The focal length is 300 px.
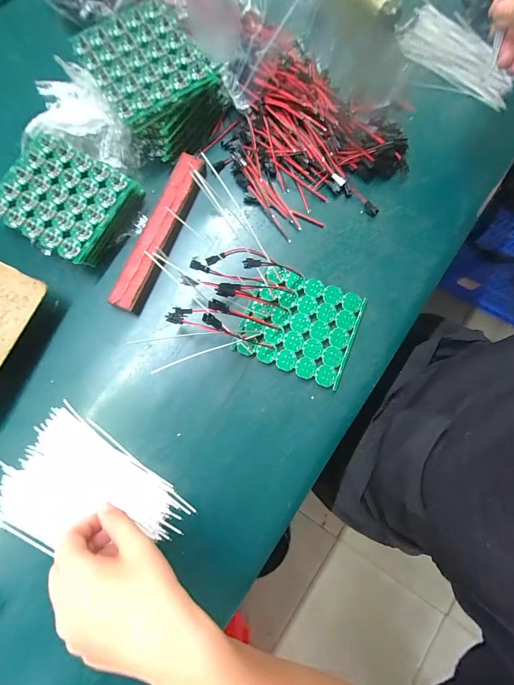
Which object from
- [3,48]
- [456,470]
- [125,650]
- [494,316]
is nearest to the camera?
[125,650]

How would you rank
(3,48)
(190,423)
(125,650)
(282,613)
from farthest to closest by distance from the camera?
1. (282,613)
2. (3,48)
3. (190,423)
4. (125,650)

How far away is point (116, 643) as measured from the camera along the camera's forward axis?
0.18 m

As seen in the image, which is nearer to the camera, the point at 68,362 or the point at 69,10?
the point at 68,362

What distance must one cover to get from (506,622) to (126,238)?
436mm

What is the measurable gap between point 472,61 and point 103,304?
56.0 centimetres

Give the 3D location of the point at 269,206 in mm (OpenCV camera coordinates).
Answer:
(14, -160, 364)

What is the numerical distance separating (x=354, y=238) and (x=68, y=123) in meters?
0.34

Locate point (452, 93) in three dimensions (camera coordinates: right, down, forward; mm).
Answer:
(252, -321, 406)

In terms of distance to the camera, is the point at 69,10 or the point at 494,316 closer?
the point at 69,10

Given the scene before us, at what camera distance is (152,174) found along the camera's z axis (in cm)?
36.0

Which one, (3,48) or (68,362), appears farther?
(3,48)

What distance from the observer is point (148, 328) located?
12.91 inches

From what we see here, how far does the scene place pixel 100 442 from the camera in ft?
0.99

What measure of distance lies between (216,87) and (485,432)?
449mm

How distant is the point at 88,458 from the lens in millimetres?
298

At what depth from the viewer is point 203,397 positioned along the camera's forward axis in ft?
1.04

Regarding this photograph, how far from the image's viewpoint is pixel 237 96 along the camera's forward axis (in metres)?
0.36

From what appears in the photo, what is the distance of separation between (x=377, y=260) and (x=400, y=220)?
63 millimetres

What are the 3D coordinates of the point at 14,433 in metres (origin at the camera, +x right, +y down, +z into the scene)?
(-0.249, 0.094, 0.300)

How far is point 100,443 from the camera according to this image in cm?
30.1

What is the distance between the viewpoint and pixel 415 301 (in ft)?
1.15

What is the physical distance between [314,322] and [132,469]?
0.24m
